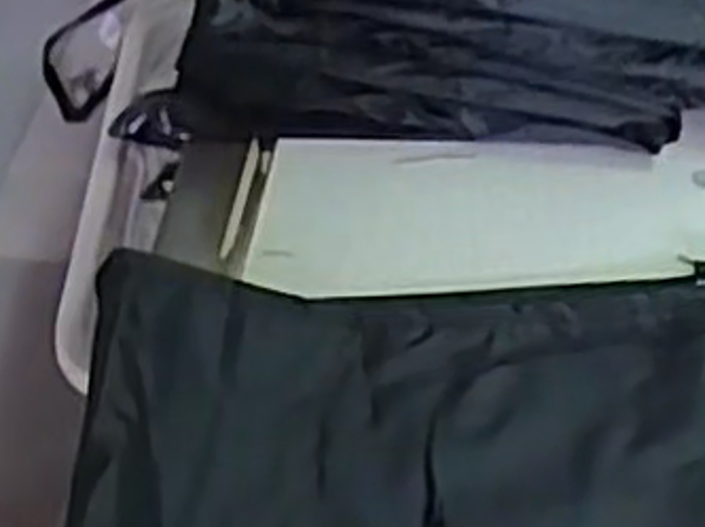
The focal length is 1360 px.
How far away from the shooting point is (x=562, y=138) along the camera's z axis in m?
0.753

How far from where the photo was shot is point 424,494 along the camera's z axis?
0.610m

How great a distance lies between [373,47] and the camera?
0.741 m

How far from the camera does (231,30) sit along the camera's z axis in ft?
2.423

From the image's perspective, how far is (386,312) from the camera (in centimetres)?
66.9

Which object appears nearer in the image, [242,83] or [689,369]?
[689,369]

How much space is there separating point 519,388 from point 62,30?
5.198 ft

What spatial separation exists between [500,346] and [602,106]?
0.168 meters

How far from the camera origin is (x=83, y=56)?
205.7 cm

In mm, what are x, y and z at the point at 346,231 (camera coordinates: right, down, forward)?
(-3, -17, 717)

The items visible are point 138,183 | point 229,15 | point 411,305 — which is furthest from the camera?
point 138,183

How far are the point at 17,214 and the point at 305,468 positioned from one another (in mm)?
1359

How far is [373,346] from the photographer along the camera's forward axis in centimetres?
65.2

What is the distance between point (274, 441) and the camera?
2.038 feet

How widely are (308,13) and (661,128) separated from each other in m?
0.207

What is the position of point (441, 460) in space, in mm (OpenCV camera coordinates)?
(40, 88, 617)

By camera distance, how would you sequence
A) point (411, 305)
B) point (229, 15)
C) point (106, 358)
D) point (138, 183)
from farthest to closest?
point (138, 183), point (229, 15), point (411, 305), point (106, 358)

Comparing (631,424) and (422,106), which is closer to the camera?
(631,424)

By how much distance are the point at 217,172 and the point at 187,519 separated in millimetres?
237

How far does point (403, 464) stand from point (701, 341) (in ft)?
0.525

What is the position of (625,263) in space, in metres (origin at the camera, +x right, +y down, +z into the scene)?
(0.140, 0.000, 0.692)

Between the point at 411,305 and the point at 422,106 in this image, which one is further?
the point at 422,106

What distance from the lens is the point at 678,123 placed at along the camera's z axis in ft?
2.471
